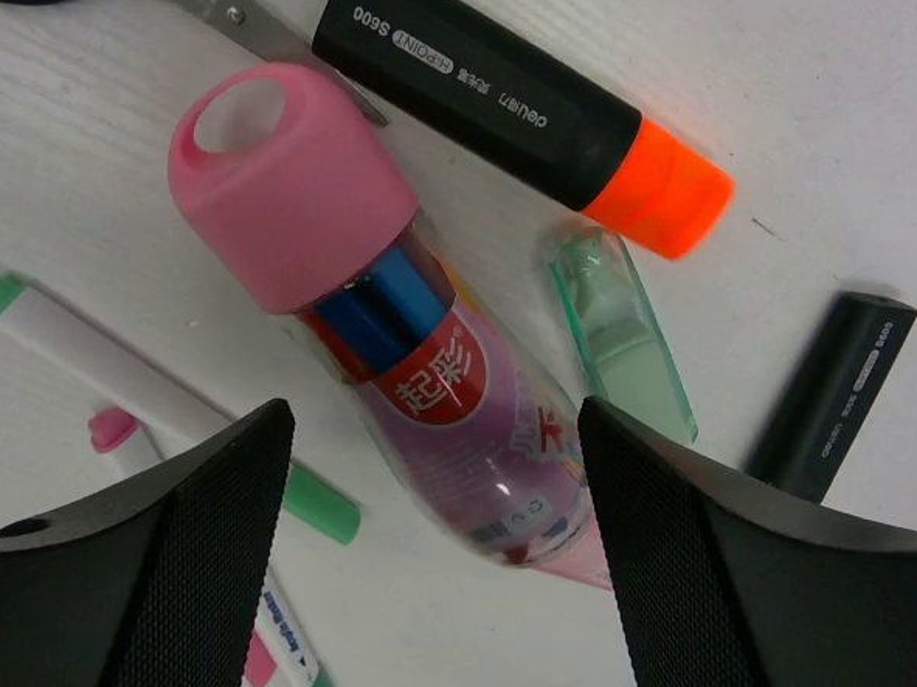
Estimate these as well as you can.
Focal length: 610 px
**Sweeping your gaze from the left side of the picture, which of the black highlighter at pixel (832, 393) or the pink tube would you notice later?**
the black highlighter

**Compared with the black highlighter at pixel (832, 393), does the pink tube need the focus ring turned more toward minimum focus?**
yes

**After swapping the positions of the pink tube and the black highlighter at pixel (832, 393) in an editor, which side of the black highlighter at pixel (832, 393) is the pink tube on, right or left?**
right

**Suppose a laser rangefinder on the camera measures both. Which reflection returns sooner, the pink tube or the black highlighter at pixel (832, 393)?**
the pink tube

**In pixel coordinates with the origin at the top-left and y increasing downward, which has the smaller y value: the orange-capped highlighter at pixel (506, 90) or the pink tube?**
the orange-capped highlighter

